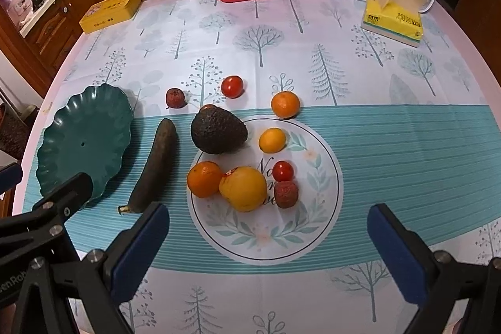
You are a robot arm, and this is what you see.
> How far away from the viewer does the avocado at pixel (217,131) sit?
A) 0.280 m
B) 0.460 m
A) 0.280 m
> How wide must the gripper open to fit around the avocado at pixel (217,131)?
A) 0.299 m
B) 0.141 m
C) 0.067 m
C) 0.067 m
